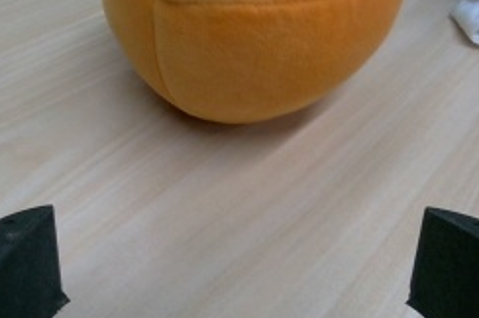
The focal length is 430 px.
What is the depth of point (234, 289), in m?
0.161
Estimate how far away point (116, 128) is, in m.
0.204
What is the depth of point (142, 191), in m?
0.184
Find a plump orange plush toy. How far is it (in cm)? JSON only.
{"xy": [246, 36], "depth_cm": 14.2}
